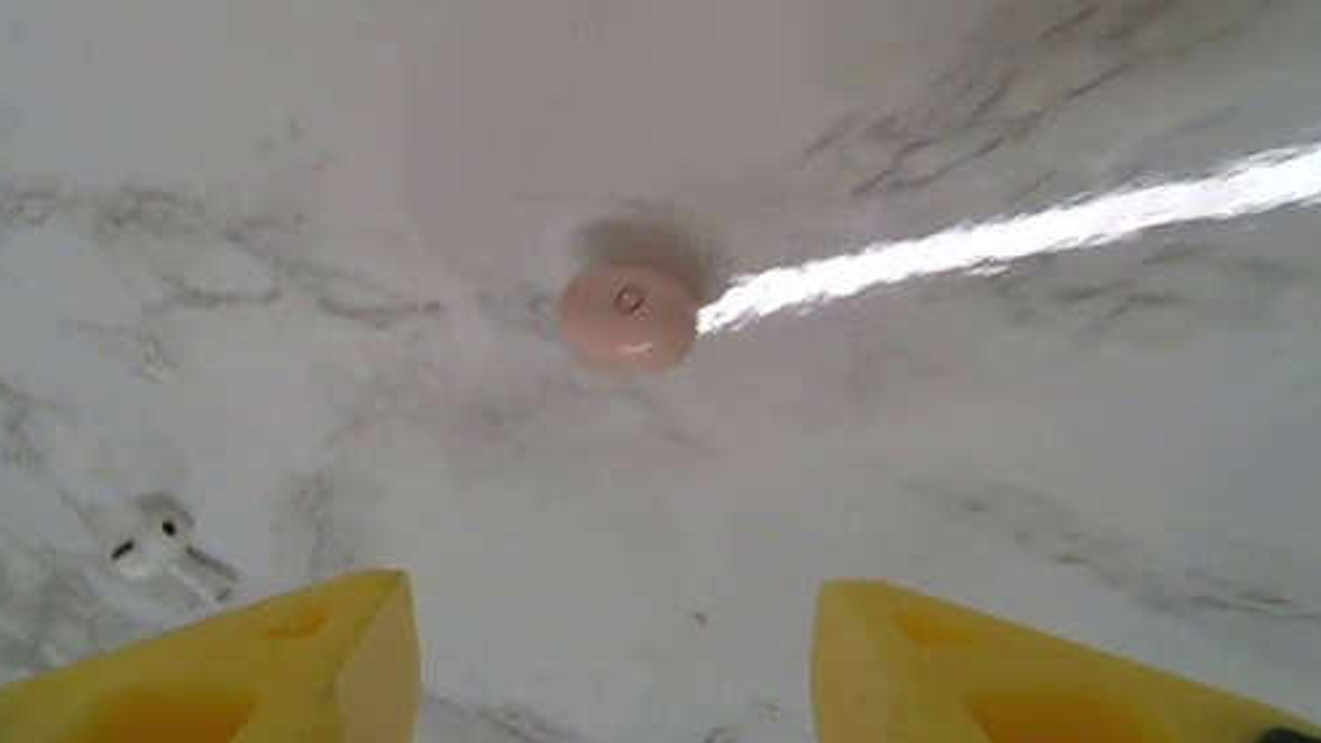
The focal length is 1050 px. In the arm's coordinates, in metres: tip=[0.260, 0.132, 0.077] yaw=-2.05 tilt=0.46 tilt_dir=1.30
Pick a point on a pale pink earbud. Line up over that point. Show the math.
Pale pink earbud: at (627, 320)
Spot straight below the gripper: (833, 250)
Error right in the picture ≈ -0.027 m
Error up in the picture ≈ -0.015 m
Picture right, in the arm's axes = (cos(yaw), sin(yaw)) = (cos(-2.05), sin(-2.05)) = (-0.461, -0.887)
Picture up, in the arm's axes = (-sin(yaw), cos(yaw)) = (0.887, -0.461)
Move = error right × picture right + error up × picture up = -0.027 × (-0.461, -0.887) + (-0.015) × (0.887, -0.461) = (-0.001, 0.031) m
Target = tip + move = (0.260, 0.132) + (-0.001, 0.031) = (0.259, 0.163) m
Distance to move = √((-0.001)² + 0.031²) = 0.031 m
Lined up already (within 0.02 m)? 0.031 ≥ 0.02, so no
